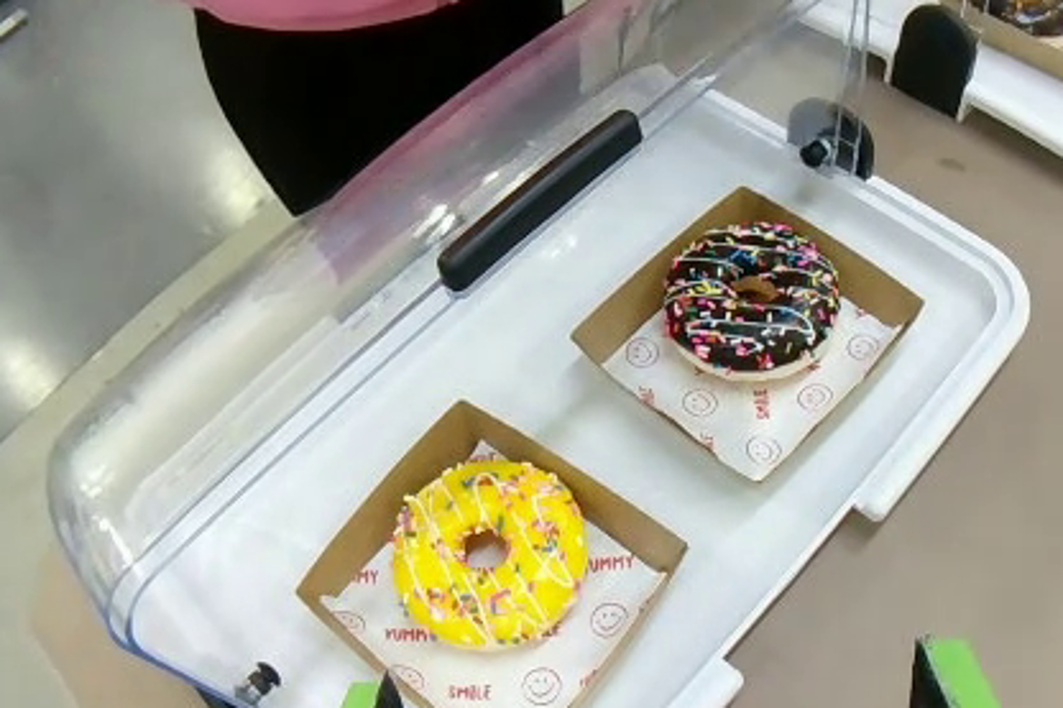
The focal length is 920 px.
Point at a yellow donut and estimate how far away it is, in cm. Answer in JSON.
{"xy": [476, 607], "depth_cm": 40.9}
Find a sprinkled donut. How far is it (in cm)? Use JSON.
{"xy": [749, 305], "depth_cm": 47.1}
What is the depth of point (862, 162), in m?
0.514
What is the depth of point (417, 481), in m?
0.452
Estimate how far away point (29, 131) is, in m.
2.105
